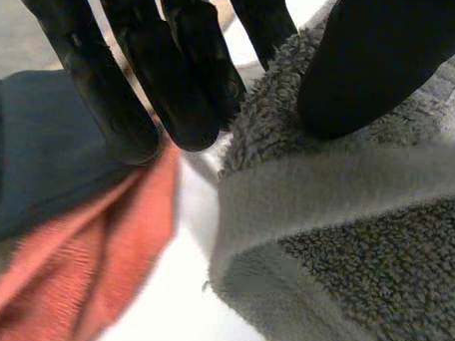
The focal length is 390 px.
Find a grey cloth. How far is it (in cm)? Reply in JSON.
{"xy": [10, 149], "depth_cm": 21.4}
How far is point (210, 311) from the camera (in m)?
0.190
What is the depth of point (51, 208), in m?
0.199
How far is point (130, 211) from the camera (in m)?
0.247
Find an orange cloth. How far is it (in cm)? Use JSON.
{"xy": [77, 270], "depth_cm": 20.6}
